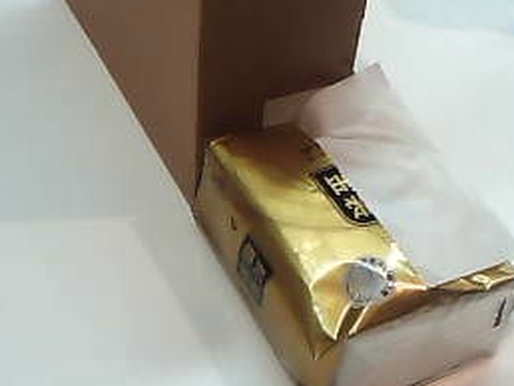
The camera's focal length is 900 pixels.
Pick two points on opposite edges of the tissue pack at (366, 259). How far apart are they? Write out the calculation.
Physical size ≈ 13.8 cm
Edge pixels: (286, 125), (437, 376)
Size in the image = √((437 − 286)² + (376 − 125)²) = 293 px
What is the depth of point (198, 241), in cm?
46.3
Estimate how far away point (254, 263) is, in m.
0.414
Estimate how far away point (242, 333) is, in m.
0.423
